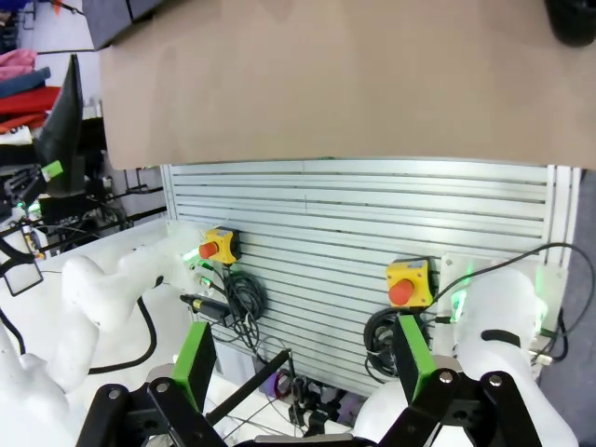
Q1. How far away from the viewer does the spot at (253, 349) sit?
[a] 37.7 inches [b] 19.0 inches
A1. [a] 37.7 inches

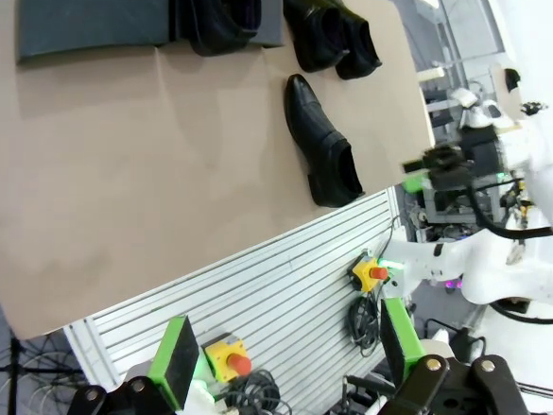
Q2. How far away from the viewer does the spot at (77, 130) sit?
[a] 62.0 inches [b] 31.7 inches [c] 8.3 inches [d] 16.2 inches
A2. [d] 16.2 inches

